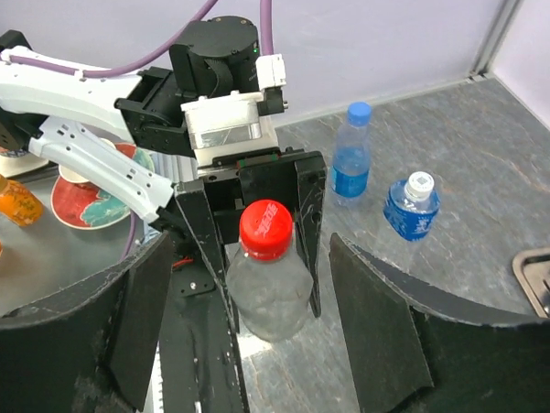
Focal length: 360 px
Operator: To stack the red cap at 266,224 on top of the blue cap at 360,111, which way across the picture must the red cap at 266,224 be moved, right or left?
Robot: right
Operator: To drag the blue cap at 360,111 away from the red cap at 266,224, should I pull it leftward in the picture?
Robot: no
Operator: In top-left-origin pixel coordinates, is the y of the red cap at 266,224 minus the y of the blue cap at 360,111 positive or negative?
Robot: positive
